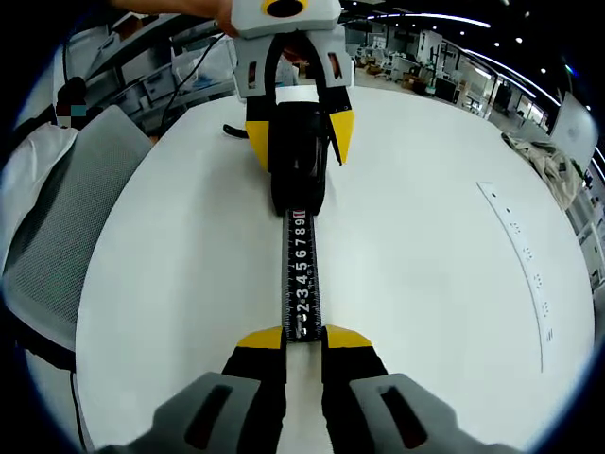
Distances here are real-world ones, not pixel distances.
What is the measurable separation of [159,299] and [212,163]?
185 mm

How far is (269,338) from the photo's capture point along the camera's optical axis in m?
0.09

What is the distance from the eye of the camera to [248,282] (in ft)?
0.48

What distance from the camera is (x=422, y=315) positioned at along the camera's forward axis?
0.12 meters

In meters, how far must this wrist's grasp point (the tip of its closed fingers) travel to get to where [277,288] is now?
0.04

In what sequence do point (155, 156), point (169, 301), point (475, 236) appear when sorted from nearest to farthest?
1. point (169, 301)
2. point (475, 236)
3. point (155, 156)

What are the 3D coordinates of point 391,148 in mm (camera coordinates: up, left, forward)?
(122, -122, 250)

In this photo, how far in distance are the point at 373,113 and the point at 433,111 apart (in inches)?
9.61

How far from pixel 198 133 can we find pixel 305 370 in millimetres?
398

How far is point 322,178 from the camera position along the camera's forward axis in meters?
0.15

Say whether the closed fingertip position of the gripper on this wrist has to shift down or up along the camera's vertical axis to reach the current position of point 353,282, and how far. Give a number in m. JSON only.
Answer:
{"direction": "up", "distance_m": 0.025}

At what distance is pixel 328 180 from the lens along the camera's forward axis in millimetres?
207

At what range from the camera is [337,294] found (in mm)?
139

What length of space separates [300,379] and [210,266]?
0.369 feet

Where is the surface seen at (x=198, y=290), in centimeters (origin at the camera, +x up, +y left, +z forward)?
(-4.6, 8.7, 14.0)

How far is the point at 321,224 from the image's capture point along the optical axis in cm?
17.4

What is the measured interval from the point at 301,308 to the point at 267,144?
12.7cm

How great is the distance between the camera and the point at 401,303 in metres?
0.13

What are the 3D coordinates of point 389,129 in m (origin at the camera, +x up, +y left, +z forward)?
(0.178, -0.143, 0.287)

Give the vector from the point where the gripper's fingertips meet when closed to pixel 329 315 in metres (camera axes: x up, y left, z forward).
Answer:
(0.005, -0.012, 0.005)

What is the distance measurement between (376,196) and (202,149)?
0.26 meters

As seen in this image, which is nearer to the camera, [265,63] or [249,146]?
[265,63]

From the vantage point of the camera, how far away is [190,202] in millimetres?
197

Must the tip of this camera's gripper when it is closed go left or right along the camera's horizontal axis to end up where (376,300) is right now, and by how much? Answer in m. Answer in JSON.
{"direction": "right", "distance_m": 0.047}

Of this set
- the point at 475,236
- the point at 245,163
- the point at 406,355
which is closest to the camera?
the point at 406,355

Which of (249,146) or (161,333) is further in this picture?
(249,146)

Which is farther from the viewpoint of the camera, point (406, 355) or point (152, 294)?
point (152, 294)
